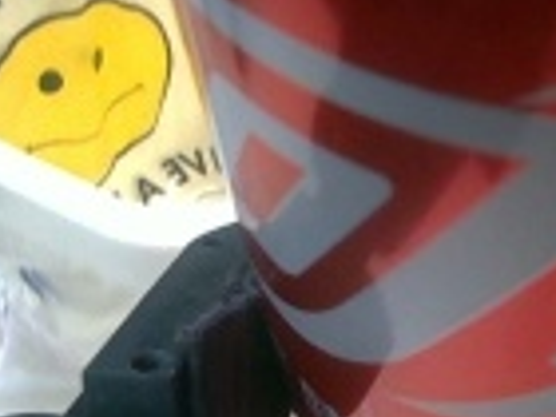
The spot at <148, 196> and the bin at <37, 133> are 0.06 meters apart.
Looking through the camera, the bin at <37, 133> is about 0.31 meters away.
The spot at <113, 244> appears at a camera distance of 0.18 meters.
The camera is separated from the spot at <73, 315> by 0.22 meters.
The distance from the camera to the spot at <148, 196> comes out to 0.36 meters.
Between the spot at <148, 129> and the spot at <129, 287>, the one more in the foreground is the spot at <129, 287>.
